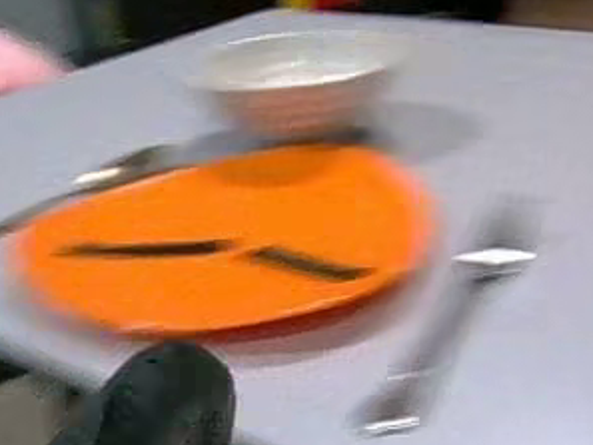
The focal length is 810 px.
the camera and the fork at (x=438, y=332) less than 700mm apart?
yes
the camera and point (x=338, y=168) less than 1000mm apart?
yes
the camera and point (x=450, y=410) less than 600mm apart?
yes
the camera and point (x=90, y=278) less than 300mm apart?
no
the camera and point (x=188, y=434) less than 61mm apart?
no
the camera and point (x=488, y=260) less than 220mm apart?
no
